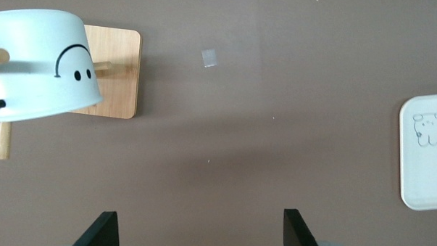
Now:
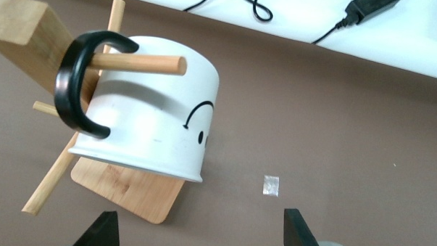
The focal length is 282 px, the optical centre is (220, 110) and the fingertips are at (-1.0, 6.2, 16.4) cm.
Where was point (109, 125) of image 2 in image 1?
[2, 97]
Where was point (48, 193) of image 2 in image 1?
[8, 143]
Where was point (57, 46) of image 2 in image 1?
out of view
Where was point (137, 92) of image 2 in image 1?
[5, 68]
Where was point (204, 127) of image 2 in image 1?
[77, 66]
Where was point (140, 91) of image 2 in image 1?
[6, 67]
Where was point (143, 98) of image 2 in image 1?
[12, 70]
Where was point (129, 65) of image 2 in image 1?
out of view
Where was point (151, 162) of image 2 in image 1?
[47, 110]
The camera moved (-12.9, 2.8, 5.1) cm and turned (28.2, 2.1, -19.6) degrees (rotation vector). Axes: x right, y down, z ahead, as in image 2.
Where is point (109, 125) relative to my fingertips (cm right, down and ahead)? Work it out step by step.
Same point in image 1: (2, 97)
Lens distortion: small
Without the rotation = (2, 97) rotated by (-28.2, -2.1, 19.6) degrees = (-29, 159)
Parallax in x = -29 − 109 = -138 px
Pixels from centre = -29 − 220 = -249 px
Depth = (focal length × move right − pixels from centre × move ahead) / parallax = (282 × (-12.9) − (-249) × 5.1) / (-138) = (-3637.8 − (-1269.9)) / (-138) = -2367.9 / (-138) = 17.2 cm
Right of the camera = (x − centre x) × depth / focal length = (109 − 220) × 17.2 / 282 = -6.8 cm
Down from the camera = (y − centre y) × depth / focal length = (125 − 110) × 17.2 / 282 = 0.9 cm
From the fingertips = (right, down, depth) − fingertips = (-6.8, 0.9, 17.2) − (-1.0, 6.2, 16.4) = (-5.8, -5.3, 0.8) cm
Would the fingertips close on that exact spot? no
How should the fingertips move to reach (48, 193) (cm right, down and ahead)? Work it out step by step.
Same point in image 1: (8, 143)
Lens distortion: small
Without the rotation = (8, 143) rotated by (-28.2, -2.1, 19.6) degrees = (-62, 210)
Parallax in x = -62 − 48 = -110 px
Pixels from centre = -62 − 220 = -282 px
Depth = (focal length × move right − pixels from centre × move ahead) / parallax = (282 × (-12.9) − (-282) × 5.1) / (-110) = (-3637.8 − (-1438.2)) / (-110) = -2199.6 / (-110) = 20.0 cm
Right of the camera ≈ -12.3 cm
Down from the camera ≈ 6.0 cm
From the fingertips = (right, down, depth) − fingertips = (-12.3, 6.0, 20.0) − (-1.0, 6.2, 16.4) = (-11.3, -0.2, 3.6) cm
Would the fingertips close on that exact spot? no
